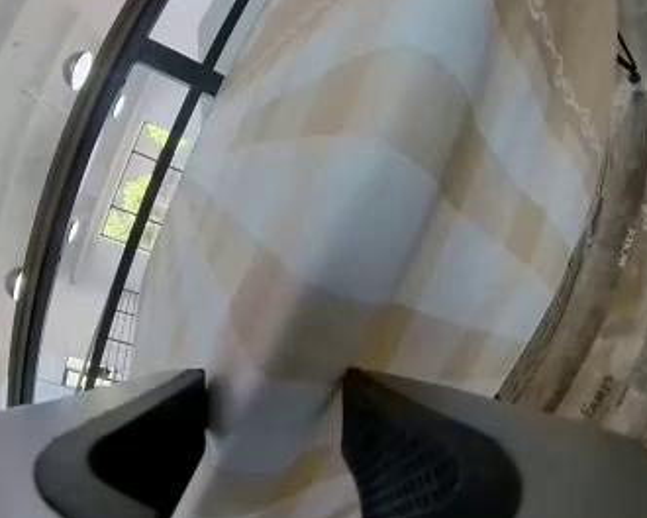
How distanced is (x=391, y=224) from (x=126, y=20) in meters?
0.70

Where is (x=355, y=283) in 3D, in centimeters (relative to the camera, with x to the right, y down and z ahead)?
(0.9, 0.7, 8.5)

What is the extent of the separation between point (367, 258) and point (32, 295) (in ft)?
2.52

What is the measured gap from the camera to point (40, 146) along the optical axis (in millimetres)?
3051

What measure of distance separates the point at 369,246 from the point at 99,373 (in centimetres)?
95.0

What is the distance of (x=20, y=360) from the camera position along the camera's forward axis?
1.592ft

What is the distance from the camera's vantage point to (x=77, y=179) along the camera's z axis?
18.50 inches

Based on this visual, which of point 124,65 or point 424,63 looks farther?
point 124,65

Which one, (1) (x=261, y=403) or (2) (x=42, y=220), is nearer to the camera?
(1) (x=261, y=403)

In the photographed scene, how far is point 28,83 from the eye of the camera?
2292 mm

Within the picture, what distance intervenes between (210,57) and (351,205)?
27.52 inches

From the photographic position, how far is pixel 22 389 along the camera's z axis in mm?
505

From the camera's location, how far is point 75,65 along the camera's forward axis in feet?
6.89

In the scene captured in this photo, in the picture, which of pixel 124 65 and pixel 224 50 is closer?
pixel 124 65

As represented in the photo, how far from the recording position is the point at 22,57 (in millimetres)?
1995

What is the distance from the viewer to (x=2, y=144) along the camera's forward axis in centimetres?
226.8

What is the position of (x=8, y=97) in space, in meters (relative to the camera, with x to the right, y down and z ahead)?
(-3.838, -1.963, 2.064)

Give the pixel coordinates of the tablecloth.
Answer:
(422, 122)
